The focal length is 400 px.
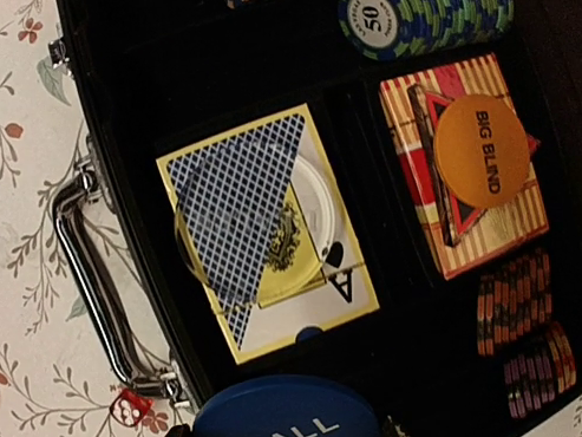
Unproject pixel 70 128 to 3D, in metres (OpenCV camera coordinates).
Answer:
(-0.105, -0.044, 0.170)

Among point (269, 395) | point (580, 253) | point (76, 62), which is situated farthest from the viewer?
point (580, 253)

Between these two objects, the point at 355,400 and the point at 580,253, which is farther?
the point at 580,253

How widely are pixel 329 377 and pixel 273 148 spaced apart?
100mm

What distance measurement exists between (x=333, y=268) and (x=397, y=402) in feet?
0.243

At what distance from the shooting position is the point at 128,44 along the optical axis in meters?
0.152

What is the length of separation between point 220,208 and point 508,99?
0.466 ft

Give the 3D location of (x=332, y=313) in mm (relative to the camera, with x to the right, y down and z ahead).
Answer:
(17, 39, 162)

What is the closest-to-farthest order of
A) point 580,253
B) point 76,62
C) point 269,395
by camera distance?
point 269,395, point 76,62, point 580,253

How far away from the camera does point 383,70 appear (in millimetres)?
163

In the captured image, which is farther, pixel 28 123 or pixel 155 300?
pixel 28 123

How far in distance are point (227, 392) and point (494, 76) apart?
17.5 cm

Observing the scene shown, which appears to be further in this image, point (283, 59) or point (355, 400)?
point (283, 59)

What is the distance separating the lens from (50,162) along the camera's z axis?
0.169 meters

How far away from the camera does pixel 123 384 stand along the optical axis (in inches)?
6.54

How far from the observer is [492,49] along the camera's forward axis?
16.8 centimetres

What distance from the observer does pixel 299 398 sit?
0.083 m

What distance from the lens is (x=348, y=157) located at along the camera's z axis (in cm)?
16.8

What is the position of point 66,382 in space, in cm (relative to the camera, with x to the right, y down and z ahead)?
(-11.6, 8.3, 17.3)

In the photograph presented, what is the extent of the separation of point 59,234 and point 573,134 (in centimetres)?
24.6

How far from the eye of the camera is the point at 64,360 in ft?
0.566

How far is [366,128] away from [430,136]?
28mm

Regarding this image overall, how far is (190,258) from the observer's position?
151mm
